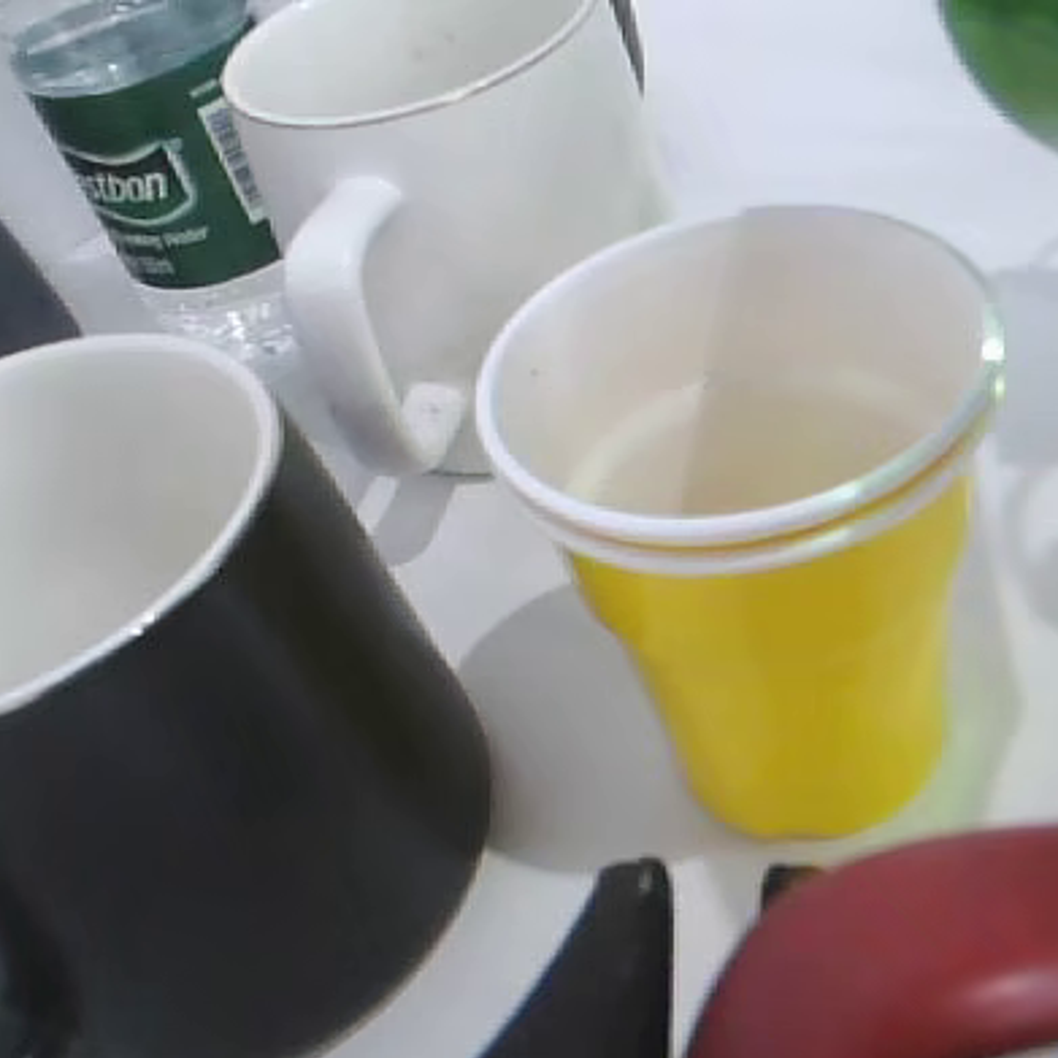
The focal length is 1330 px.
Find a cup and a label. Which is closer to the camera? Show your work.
Cup: at (740, 407), depth ≈ 22.1 cm
Label: at (155, 155), depth ≈ 32.6 cm
Depths: 22.1 < 32.6
Answer: cup
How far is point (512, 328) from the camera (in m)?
0.196
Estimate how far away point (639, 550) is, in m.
0.164
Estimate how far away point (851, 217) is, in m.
0.204
